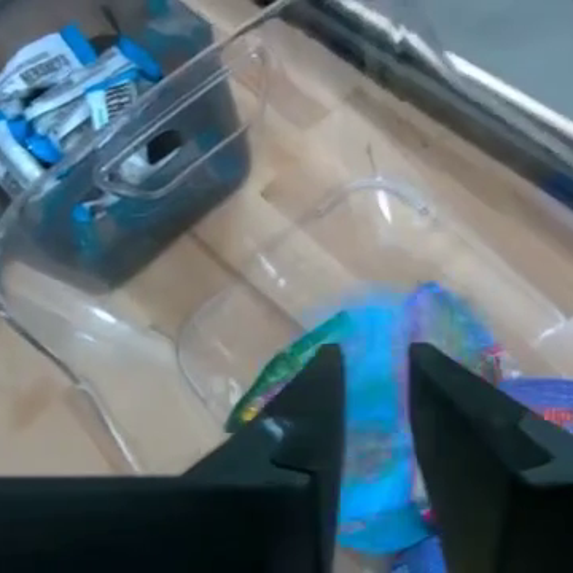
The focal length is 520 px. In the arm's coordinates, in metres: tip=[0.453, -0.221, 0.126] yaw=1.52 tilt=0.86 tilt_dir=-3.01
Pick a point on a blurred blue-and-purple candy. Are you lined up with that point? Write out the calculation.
Blurred blue-and-purple candy: pixel (381, 397)
Where the gripper would land if it went straight down: (425, 458)
Gap right in the picture ≈ -0.014 m
Gap up in the picture ≈ 0.020 m
Picture right, in the arm's axes = (cos(yaw), sin(yaw)) = (cos(1.52), sin(1.52)) = (0.051, 0.999)
Picture up, in the arm's axes = (-sin(yaw), cos(yaw)) = (-0.999, 0.051)
Move = gap right × picture right + gap up × picture up = -0.014 × (0.051, 0.999) + 0.020 × (-0.999, 0.051) = (-0.021, -0.013) m
Target = tip + move = (0.453, -0.221) + (-0.021, -0.013) = (0.432, -0.234) m
Distance to move = √((-0.021)² + (-0.013)²) = 0.025 m
Lined up (within 0.02 m)? 0.025 ≥ 0.02, so no
